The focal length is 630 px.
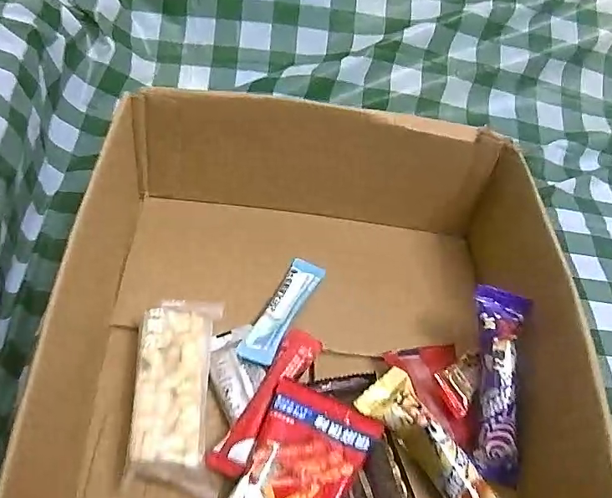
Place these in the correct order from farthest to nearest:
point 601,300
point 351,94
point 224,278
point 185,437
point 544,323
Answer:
point 351,94, point 601,300, point 224,278, point 544,323, point 185,437

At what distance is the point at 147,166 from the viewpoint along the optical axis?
18.51 inches

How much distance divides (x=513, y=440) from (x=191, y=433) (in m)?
0.196

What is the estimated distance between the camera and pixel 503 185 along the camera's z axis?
45.2cm

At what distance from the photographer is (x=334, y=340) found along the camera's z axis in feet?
1.381

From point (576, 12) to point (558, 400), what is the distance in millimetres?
524

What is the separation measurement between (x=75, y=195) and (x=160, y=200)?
9.8 centimetres

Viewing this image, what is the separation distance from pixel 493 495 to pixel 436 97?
452 millimetres

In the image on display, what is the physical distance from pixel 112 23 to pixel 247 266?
343 mm

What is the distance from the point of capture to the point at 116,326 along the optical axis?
1.302ft

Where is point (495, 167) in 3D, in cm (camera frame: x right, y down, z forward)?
(14.6, -6.6, 46.1)

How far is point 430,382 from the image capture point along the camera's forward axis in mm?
392

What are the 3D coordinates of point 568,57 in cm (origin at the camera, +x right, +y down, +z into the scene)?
(31.8, -23.7, 67.5)

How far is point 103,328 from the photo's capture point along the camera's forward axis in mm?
380

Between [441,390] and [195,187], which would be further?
[195,187]

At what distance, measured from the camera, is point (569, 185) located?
24.95 inches

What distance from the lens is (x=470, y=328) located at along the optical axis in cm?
44.5

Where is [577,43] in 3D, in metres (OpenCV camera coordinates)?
(0.329, -0.253, 0.667)

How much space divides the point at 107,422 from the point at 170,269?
0.428ft

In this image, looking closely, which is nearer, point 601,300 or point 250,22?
point 601,300

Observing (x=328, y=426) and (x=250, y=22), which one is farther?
(x=250, y=22)

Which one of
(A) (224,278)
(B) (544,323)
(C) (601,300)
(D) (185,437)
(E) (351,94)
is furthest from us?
(E) (351,94)

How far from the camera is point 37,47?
1.685ft
